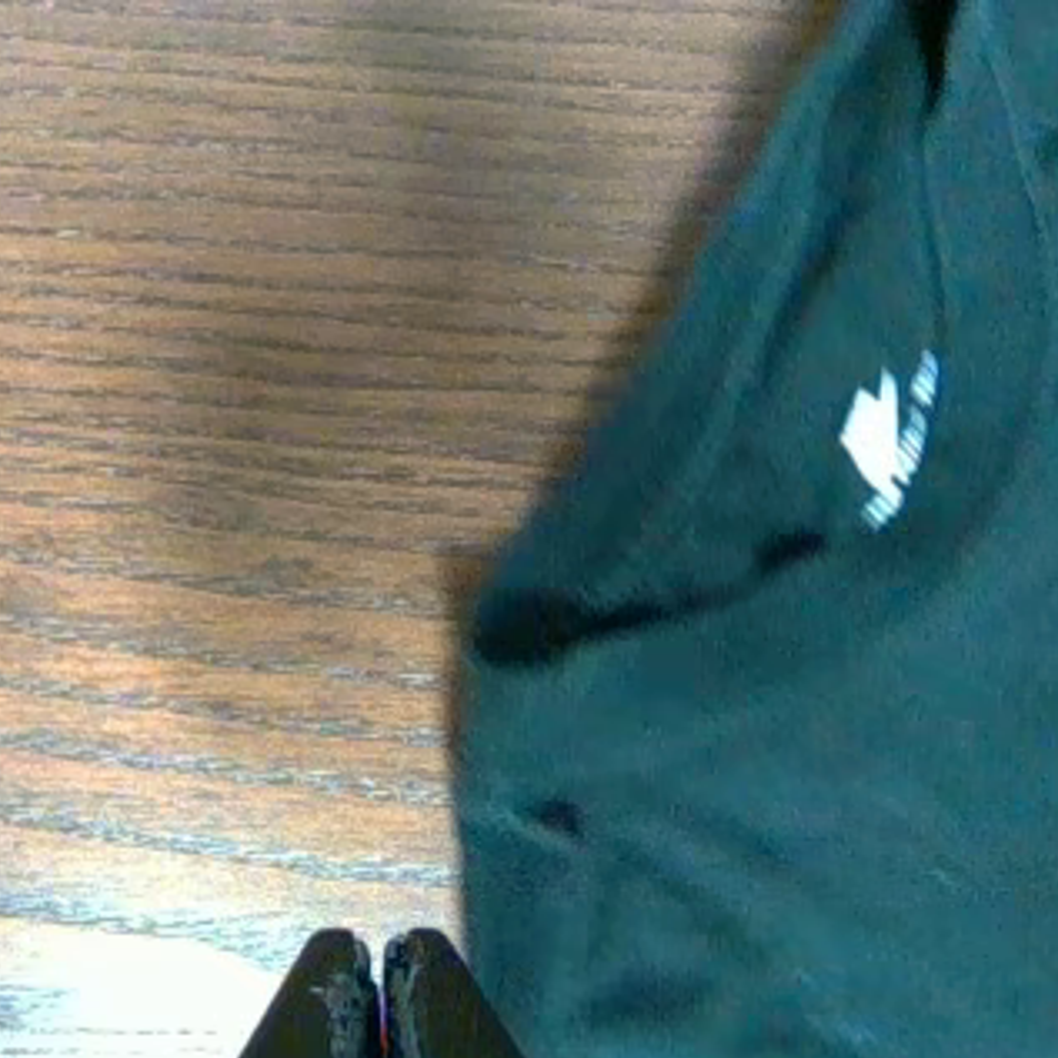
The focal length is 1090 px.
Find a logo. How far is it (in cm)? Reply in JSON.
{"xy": [889, 428], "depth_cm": 18.8}
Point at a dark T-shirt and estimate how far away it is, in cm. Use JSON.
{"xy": [956, 722], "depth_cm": 18.6}
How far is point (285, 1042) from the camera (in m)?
0.071
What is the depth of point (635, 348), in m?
0.198
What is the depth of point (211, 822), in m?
0.188
